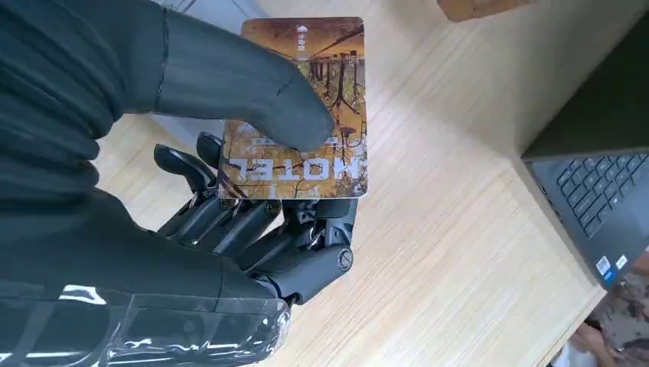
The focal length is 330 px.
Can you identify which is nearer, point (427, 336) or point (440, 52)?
point (440, 52)

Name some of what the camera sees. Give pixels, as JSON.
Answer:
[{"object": "hotel key card", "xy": [304, 170]}]

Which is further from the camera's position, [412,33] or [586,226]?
[586,226]

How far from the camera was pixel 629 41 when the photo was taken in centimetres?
30.6

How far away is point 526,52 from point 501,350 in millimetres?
334

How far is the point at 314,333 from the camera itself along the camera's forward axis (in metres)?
0.279

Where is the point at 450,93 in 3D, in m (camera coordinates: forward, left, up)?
(0.270, -0.102, 0.076)

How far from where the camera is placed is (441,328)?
0.344 metres

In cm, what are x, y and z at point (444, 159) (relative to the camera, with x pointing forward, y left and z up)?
(28.6, -10.3, 2.3)

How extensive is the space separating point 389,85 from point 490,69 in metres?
0.097

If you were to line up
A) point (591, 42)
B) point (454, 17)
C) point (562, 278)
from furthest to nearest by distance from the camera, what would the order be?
point (562, 278)
point (591, 42)
point (454, 17)

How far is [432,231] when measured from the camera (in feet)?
0.999

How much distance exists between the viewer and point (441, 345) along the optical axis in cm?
35.1

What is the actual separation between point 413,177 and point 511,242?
0.503ft

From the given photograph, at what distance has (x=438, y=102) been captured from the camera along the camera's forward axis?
0.269 m

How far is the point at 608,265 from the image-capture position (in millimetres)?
395

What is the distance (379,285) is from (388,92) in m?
0.167

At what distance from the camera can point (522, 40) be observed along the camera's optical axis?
28.0 cm
